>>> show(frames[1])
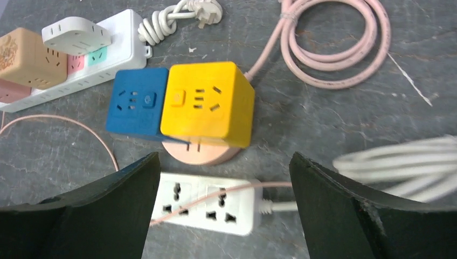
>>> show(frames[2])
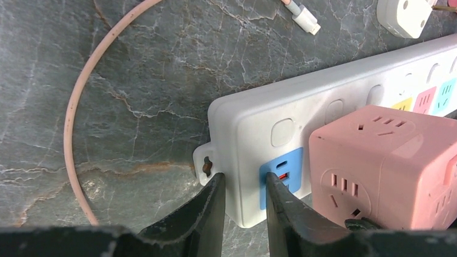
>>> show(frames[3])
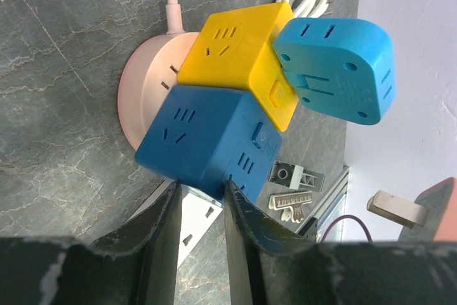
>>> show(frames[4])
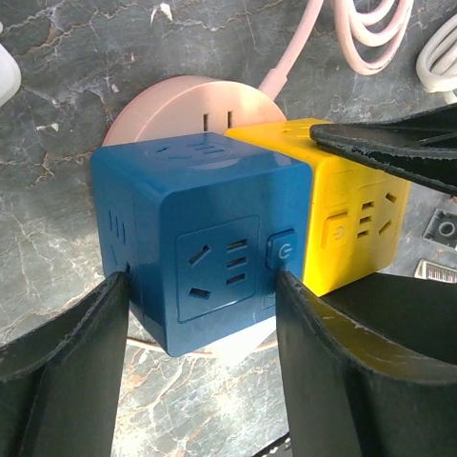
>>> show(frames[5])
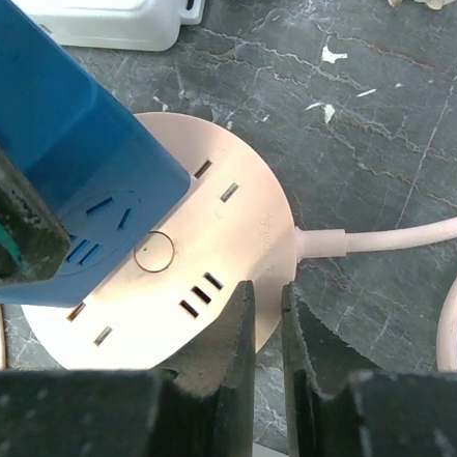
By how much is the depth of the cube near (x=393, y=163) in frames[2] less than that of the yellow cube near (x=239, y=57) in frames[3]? 47 mm.
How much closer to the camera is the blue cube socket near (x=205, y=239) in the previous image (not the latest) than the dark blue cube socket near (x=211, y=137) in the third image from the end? 22 mm.
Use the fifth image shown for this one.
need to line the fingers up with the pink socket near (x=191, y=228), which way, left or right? Left.
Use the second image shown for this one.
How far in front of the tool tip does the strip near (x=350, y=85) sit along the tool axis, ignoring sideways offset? 49 mm.
